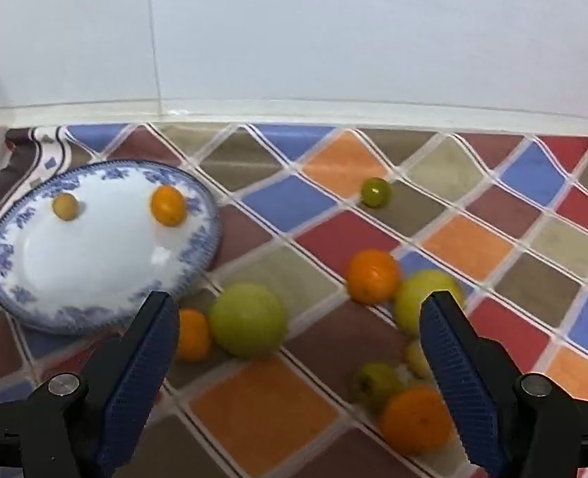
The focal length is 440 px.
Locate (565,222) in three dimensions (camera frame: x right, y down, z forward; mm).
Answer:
(279, -9, 389)

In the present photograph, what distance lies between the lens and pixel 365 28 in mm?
390

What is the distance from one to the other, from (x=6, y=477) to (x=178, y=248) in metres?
0.225

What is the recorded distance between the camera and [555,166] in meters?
0.438

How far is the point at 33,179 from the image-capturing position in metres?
0.423

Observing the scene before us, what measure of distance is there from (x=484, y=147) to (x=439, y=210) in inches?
4.05

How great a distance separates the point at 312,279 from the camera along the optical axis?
0.337 m

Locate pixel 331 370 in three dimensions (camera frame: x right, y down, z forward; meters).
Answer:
(0.024, 0.086, 0.277)

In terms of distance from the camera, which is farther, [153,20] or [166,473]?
[153,20]

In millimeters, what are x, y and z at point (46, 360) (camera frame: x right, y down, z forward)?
(-174, 91, 266)

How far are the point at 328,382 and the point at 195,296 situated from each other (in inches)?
4.66

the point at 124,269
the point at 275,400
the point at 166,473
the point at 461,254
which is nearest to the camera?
the point at 166,473

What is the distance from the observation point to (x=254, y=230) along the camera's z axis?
0.379m

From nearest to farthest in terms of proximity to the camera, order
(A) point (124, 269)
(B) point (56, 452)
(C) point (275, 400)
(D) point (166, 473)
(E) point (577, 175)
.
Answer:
(B) point (56, 452)
(D) point (166, 473)
(C) point (275, 400)
(A) point (124, 269)
(E) point (577, 175)

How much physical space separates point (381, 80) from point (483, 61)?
117mm

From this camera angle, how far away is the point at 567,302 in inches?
12.30

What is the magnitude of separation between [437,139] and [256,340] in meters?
0.292

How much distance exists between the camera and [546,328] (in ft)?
0.967

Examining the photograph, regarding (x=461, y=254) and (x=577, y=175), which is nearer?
(x=461, y=254)

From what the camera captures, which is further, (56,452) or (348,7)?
(348,7)

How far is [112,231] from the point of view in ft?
1.205

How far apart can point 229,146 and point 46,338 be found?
10.26 inches

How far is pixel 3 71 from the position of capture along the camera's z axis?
40.4 centimetres
